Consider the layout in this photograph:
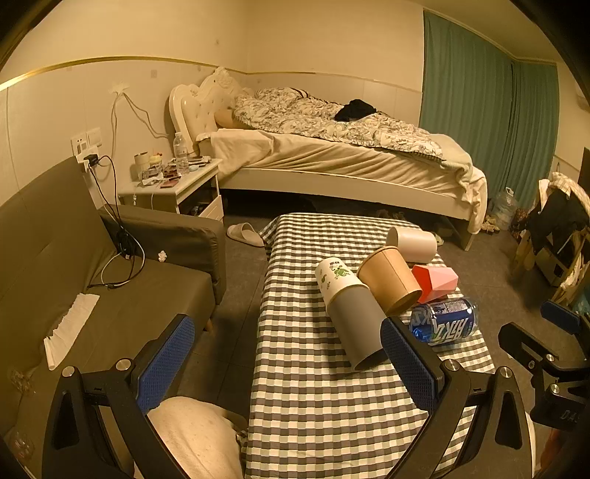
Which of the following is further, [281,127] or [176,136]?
[281,127]

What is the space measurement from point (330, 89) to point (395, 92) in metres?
0.776

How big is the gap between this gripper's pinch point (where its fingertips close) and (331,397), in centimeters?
18.8

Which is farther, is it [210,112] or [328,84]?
[328,84]

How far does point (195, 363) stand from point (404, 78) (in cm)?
315.3

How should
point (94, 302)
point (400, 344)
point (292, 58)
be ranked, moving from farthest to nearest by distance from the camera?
point (292, 58)
point (94, 302)
point (400, 344)

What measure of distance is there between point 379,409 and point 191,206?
1.275 metres

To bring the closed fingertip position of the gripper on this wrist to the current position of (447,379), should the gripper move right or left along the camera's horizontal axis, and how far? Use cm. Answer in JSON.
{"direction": "right", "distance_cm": 5.7}

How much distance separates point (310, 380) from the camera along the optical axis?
256mm

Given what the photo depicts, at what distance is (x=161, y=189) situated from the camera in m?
0.841

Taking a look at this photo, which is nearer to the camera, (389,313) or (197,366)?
(389,313)

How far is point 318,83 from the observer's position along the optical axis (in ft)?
6.757

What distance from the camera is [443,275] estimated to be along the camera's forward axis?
33.2 centimetres

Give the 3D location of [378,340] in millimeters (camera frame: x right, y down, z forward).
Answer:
(106, 101, 232)

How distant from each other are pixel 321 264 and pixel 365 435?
0.266 metres

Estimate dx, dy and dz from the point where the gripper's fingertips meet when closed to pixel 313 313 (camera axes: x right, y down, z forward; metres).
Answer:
(0.041, 0.059, 0.212)

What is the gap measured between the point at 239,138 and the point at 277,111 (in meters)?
0.443

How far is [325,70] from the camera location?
194.0cm

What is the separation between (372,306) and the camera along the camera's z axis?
27.5 cm

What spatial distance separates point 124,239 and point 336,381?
862mm

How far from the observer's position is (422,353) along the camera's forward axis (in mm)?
72

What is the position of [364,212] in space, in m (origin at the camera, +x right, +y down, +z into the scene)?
(0.541, -0.280, 1.509)

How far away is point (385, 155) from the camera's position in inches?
43.91

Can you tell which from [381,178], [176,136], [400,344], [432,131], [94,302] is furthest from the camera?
[432,131]

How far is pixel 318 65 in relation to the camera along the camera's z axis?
1.915m

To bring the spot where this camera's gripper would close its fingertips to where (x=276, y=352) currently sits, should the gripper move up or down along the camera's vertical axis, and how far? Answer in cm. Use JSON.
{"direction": "down", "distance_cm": 10.1}

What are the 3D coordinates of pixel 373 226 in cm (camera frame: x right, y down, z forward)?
(22.2, -6.7, 54.9)
